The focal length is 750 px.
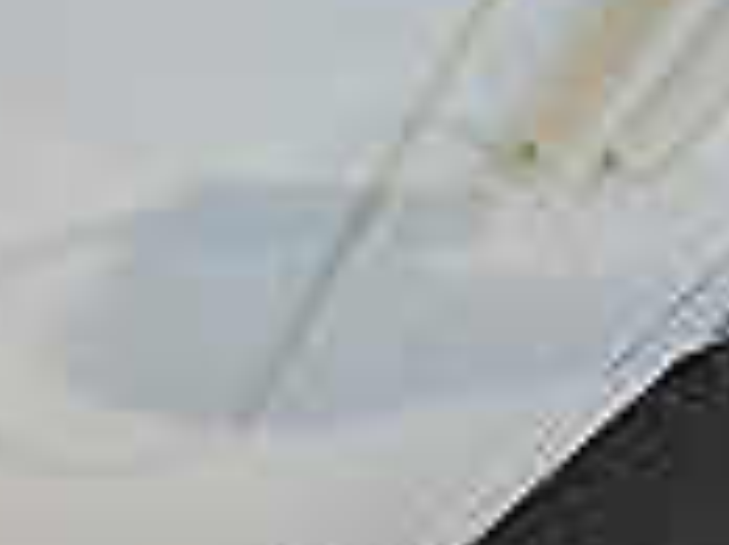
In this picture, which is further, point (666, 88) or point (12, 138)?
point (666, 88)

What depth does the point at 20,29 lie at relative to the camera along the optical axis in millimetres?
237

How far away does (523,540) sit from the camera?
129.8cm

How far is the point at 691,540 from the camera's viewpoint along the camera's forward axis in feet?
4.755

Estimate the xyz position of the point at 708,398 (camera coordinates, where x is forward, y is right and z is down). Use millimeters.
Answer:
(1791, 852, 312)

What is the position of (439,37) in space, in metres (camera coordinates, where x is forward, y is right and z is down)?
(0.308, 0.031, -0.096)

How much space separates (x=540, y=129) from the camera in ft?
1.181

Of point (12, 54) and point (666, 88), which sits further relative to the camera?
point (666, 88)

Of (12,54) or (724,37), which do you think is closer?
(12,54)

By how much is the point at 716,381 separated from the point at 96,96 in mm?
1897

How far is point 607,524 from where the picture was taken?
4.573 feet

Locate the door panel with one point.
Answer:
(155, 255)

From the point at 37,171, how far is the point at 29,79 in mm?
39

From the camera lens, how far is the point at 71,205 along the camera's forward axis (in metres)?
0.297

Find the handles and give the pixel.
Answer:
(682, 12)

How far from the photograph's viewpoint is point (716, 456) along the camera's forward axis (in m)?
1.651

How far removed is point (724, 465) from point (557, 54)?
1596 mm

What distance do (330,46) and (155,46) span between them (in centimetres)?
6.6

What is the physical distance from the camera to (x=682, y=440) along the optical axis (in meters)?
1.643
